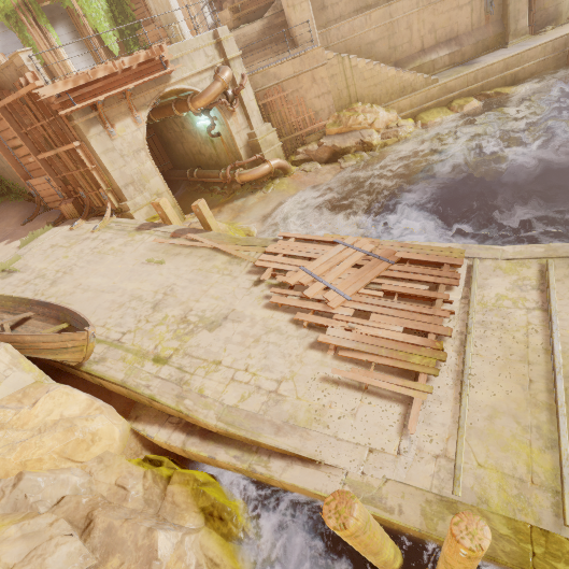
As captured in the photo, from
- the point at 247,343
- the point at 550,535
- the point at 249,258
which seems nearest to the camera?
the point at 550,535

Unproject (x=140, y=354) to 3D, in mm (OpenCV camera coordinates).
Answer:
(-3338, 1649, 8098)

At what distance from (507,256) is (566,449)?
4.91 meters

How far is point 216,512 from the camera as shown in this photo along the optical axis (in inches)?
221

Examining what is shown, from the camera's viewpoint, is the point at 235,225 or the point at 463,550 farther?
the point at 235,225

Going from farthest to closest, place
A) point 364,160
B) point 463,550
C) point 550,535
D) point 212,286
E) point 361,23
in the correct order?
point 361,23 → point 364,160 → point 212,286 → point 550,535 → point 463,550

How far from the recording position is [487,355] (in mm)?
6244

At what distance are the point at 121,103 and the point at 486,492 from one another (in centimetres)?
1565

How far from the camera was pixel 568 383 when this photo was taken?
5.40 metres

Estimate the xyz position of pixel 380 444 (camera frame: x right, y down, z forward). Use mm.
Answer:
(1585, 2649, 5458)

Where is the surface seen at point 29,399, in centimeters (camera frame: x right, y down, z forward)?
(-516, 236, 712)

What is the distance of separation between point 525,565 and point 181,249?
36.2 ft

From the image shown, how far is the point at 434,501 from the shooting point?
461cm

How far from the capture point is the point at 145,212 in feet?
46.8

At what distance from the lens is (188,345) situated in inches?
318

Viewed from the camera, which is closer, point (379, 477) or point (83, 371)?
point (379, 477)

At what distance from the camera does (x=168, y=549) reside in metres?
4.95

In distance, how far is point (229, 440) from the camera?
6432mm

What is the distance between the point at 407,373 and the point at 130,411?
19.9 feet

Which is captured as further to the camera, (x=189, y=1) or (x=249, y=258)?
(x=189, y=1)

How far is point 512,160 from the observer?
13000 millimetres

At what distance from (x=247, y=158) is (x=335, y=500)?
16456 mm

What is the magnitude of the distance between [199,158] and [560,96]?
63.4 feet
